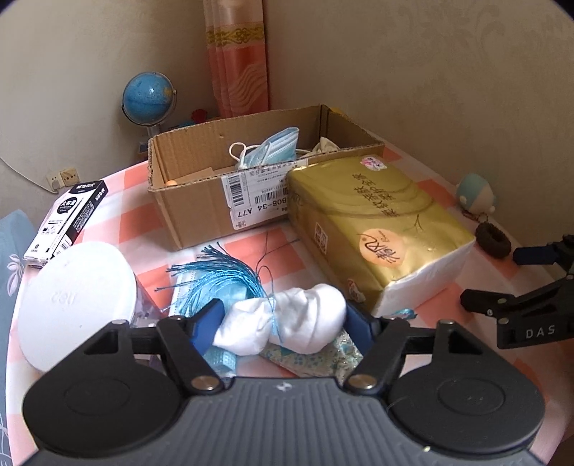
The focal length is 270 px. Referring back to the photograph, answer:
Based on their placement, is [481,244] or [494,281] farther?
[481,244]

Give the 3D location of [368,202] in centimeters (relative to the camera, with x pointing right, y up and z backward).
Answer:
(5.9, 2.7, -18.1)

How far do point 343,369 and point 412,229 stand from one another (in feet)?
0.320

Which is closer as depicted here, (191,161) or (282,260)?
(282,260)

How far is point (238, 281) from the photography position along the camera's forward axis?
0.182 m

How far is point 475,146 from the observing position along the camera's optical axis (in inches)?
10.14

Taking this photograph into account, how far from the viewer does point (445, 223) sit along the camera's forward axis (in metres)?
0.166

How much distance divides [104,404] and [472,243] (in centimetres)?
21.4

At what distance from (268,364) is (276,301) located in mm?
56

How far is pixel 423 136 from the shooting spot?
33.4 centimetres

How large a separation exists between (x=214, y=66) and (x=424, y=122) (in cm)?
71.5

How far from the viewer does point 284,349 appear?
6.02 inches

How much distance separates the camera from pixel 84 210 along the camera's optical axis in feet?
0.902

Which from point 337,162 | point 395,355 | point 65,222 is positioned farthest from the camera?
point 65,222

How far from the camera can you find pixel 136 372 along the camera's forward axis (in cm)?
5.7

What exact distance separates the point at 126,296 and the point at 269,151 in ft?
0.691

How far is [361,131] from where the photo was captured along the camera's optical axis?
0.271 metres

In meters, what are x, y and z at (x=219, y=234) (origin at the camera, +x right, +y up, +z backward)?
(-0.059, 0.006, -0.239)

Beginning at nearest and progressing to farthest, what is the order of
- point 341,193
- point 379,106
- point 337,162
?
point 341,193
point 337,162
point 379,106

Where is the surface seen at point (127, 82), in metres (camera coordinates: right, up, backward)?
(-0.646, 0.650, -0.817)

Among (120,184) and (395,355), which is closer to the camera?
(395,355)

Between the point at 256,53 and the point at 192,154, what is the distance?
0.575m

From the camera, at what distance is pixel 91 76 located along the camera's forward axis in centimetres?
71.4
